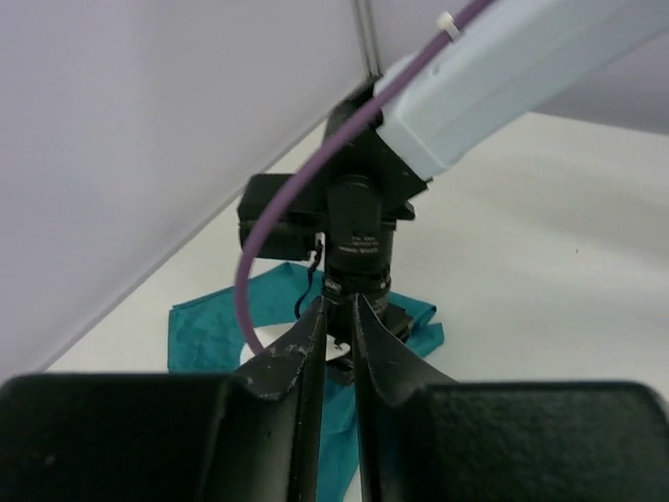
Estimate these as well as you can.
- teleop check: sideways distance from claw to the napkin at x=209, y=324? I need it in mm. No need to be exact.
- 172 mm to the left
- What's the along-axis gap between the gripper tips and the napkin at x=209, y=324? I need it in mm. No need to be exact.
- approx. 192 mm
